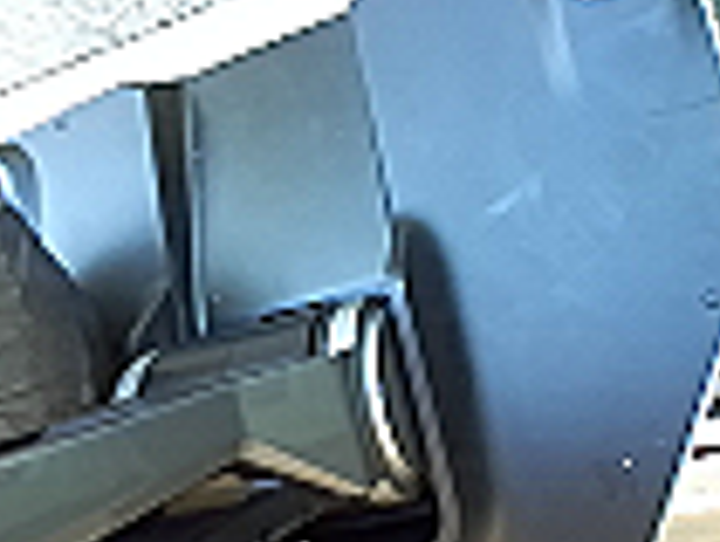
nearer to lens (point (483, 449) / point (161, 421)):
Point (161, 421)
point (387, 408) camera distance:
34.8 centimeters
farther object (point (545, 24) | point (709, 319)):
Point (545, 24)
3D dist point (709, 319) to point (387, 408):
20.0 centimeters
